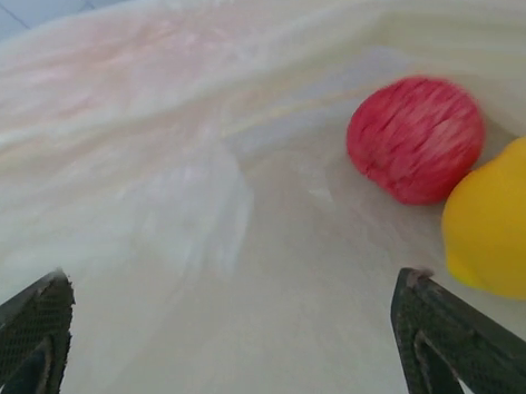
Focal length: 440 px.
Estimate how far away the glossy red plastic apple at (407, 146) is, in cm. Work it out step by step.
Physical size ≈ 6.6 cm
Endpoints: (379, 185), (455, 83)
Size in the image = √((455 - 379)² + (185 - 83)²) = 127 px
Depth = focal length · physical size / size in the image = 440 · 6.6 / 127 = 22.9 cm
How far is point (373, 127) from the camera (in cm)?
22.9
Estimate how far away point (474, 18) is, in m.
0.302
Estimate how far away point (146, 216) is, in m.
0.339
